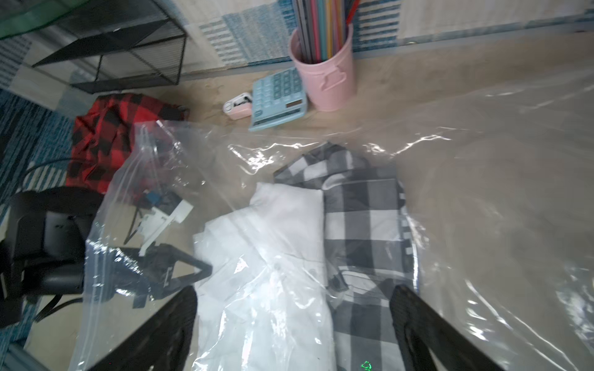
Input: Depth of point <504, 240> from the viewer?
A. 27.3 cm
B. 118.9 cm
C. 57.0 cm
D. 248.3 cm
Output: A
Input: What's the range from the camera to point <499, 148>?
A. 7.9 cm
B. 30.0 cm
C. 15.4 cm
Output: B
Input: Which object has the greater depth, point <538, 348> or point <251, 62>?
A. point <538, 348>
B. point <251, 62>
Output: B
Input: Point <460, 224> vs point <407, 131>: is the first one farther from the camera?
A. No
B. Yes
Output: A
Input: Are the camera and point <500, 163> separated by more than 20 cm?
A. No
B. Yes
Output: B
